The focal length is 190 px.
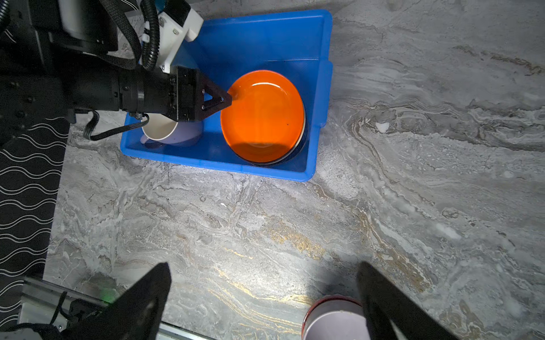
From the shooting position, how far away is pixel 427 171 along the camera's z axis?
0.31 metres

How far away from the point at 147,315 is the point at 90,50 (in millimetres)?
233

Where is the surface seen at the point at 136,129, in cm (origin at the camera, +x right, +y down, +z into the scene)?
(-24.9, -6.5, 37.8)

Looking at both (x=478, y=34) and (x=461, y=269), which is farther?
(x=478, y=34)

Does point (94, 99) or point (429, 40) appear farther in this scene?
point (429, 40)

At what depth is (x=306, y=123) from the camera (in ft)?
1.14

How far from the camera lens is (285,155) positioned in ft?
1.10

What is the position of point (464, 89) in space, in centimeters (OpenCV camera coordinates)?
(32.5, -11.3, 30.6)

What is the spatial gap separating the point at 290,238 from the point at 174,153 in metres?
0.31

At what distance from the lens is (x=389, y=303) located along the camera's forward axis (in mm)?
71

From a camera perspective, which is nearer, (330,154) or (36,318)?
(330,154)

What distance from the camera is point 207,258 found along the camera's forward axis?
391 mm

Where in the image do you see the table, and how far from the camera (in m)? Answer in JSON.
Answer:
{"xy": [265, 220], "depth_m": 0.370}

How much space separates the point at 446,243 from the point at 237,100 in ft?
1.33

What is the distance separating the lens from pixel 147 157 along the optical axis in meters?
0.34

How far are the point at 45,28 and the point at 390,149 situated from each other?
0.45 m

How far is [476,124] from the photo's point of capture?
0.30 m

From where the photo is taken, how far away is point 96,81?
20.6cm
